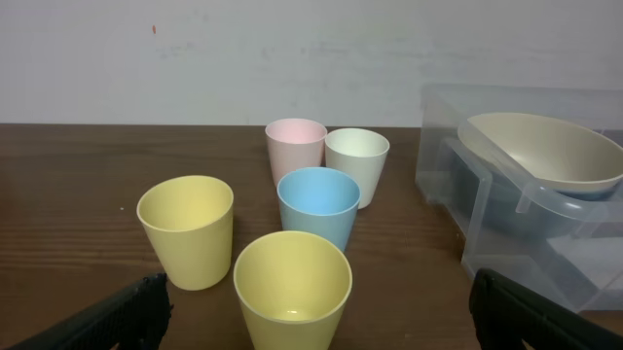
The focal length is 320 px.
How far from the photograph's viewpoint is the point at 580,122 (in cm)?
43.3

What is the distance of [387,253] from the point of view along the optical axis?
1.115 feet

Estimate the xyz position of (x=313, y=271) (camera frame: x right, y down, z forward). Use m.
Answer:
(0.000, 0.074, 0.244)

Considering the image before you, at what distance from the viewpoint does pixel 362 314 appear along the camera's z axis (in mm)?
276

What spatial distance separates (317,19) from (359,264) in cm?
38.9

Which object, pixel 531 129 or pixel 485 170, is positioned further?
pixel 531 129

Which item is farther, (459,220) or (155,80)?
(155,80)

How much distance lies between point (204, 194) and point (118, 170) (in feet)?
0.795

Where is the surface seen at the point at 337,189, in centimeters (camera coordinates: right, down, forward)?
(2.3, 1.3, 31.3)

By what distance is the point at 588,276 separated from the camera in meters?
0.247

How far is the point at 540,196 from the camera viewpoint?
0.221 metres

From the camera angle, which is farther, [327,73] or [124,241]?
[327,73]

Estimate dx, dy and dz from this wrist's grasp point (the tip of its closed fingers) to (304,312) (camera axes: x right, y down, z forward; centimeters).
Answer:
(-0.8, 8.1, 16.9)

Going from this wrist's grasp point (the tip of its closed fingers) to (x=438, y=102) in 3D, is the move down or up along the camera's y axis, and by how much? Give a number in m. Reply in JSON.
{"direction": "up", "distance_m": 0.120}

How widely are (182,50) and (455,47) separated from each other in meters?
0.460

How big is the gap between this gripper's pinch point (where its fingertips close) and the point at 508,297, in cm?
5.1

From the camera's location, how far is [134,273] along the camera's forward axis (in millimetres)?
301

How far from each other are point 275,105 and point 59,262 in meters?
0.390

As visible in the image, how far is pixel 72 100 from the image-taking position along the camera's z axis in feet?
1.811

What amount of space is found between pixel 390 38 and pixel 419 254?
36.6 centimetres

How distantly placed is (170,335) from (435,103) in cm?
36.3

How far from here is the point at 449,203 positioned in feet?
1.301

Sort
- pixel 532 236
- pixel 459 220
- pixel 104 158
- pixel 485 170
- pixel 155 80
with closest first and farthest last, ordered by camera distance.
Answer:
pixel 532 236 → pixel 485 170 → pixel 459 220 → pixel 104 158 → pixel 155 80

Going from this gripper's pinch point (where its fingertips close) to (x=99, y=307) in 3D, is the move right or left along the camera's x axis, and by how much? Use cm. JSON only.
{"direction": "left", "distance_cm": 4.7}

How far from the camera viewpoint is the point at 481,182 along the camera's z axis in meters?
0.292

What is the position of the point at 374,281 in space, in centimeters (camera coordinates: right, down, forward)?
(5.8, 10.3, 30.8)

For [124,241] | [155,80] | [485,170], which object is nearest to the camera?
[485,170]
